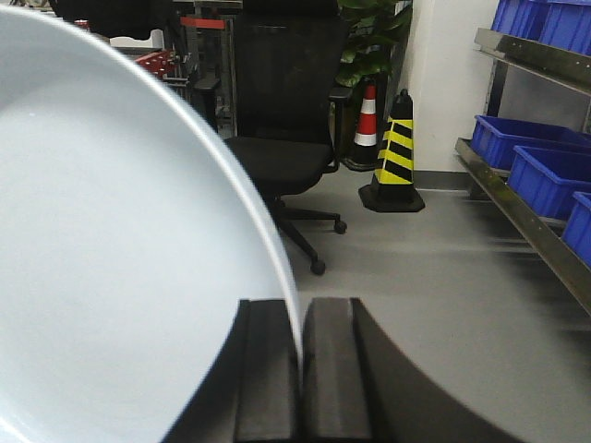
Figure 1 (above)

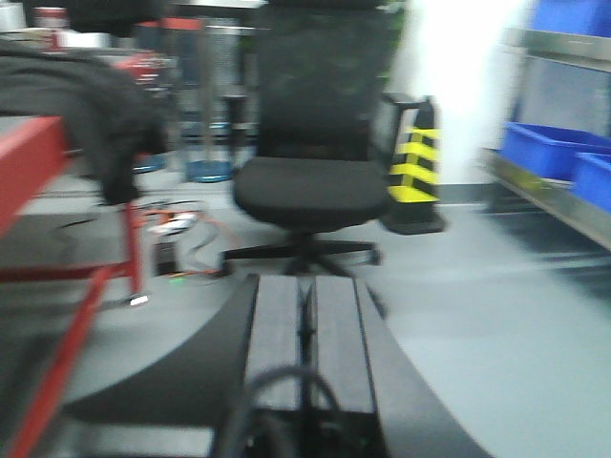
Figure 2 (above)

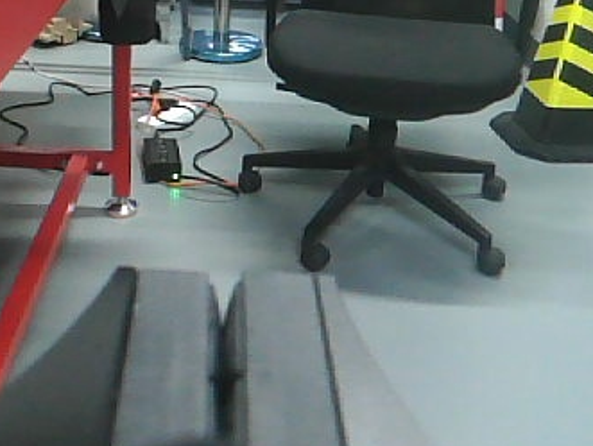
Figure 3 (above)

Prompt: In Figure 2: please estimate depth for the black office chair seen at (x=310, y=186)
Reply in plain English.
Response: Somewhere near 1.41 m.

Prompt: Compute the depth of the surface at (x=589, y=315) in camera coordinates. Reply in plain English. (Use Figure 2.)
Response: 1.65 m from the camera.

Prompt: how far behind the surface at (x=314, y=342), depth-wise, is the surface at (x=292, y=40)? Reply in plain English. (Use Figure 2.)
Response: The surface at (x=292, y=40) is 1.50 m farther back.

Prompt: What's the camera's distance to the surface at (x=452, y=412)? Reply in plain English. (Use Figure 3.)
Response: Its depth is about 1.54 m.

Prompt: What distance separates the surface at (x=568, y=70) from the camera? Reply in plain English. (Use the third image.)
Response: Close to 2.45 m.

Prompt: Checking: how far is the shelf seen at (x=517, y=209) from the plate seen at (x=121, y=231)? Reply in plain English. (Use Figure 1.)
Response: 1.83 m or so.

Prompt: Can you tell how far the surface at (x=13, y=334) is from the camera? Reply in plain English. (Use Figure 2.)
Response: Depth: 1.41 m.

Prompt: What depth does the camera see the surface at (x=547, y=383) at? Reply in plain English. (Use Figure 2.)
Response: Around 1.34 m.

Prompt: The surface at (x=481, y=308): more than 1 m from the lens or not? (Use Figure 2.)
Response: yes

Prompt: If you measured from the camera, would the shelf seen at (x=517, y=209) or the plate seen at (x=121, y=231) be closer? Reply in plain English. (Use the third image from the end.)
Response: The plate is nearer.

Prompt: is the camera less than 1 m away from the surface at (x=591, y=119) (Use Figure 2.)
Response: no

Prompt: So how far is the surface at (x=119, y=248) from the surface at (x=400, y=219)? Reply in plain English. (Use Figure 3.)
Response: It comes to 0.66 m.

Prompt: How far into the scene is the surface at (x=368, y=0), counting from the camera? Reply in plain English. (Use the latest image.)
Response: 2.04 m.

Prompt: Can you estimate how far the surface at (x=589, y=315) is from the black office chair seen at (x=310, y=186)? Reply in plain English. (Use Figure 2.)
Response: I'd say 1.10 m.

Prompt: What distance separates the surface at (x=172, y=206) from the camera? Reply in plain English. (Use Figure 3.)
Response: It's roughly 2.07 m from the lens.

